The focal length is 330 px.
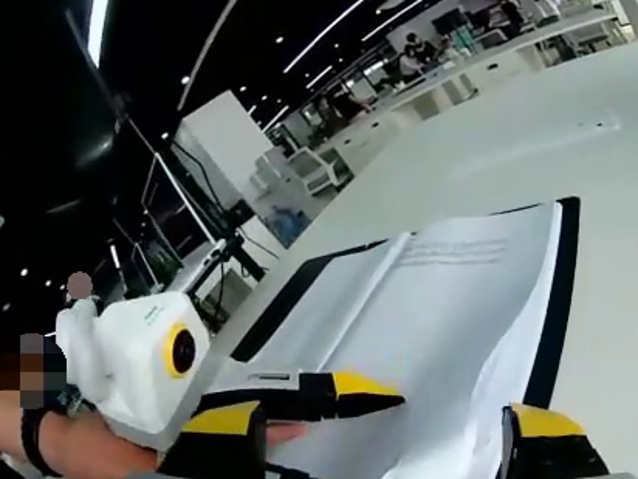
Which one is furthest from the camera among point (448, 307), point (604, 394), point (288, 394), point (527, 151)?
point (527, 151)

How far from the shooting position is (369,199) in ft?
2.231

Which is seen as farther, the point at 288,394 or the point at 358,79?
the point at 358,79

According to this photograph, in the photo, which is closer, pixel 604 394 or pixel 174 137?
pixel 604 394

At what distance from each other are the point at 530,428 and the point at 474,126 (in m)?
0.688

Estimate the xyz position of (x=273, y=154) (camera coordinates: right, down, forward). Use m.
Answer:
(-0.596, -1.072, 4.027)

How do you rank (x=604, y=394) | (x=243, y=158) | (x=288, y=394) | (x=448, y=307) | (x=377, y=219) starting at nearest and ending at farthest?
1. (x=604, y=394)
2. (x=288, y=394)
3. (x=448, y=307)
4. (x=377, y=219)
5. (x=243, y=158)

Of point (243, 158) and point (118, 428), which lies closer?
point (118, 428)

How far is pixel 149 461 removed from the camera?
0.136 m

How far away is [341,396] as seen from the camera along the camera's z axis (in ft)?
0.612

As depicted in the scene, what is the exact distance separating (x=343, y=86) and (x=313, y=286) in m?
5.304

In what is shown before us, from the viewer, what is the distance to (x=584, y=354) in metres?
0.127

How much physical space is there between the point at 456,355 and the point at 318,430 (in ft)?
0.384

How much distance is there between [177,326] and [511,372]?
18.0 cm

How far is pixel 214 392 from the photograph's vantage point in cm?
18.0

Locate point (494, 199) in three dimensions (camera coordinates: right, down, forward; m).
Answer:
(0.195, -0.049, 0.328)

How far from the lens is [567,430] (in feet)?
0.195

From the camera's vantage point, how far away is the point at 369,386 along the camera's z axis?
0.194 metres

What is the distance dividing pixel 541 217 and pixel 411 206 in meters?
0.250

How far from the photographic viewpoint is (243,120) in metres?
4.789

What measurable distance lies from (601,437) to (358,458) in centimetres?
14.3

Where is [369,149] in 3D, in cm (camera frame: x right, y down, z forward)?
(43.3, -81.6, 286.0)

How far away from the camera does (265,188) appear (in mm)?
4367
